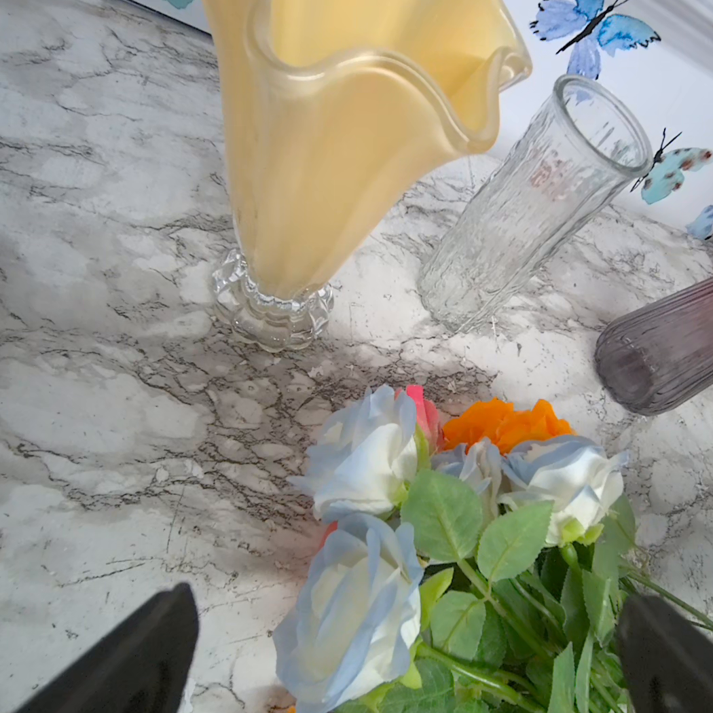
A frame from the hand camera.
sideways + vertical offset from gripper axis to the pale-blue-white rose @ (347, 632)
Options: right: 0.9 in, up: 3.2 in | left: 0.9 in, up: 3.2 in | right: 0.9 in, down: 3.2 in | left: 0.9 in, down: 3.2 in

left: 0.9 in, down: 3.2 in

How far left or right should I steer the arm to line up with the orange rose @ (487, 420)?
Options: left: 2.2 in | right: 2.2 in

right: 2.2 in

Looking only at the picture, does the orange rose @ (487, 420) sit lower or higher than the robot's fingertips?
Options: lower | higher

higher

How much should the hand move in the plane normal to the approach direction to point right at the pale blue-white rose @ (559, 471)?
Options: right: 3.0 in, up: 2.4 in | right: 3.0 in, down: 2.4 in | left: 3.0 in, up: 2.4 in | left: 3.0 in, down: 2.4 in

right: 3.0 in, down: 2.4 in

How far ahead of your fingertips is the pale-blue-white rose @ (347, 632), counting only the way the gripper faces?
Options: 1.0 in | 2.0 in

2.0 in

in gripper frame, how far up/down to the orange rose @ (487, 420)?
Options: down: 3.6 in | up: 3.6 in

down: 3.6 in

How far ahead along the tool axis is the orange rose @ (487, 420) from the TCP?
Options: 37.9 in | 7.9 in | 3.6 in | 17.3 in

7.9 in

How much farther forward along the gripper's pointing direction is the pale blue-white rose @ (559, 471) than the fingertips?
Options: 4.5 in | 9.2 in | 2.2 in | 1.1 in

4.5 in

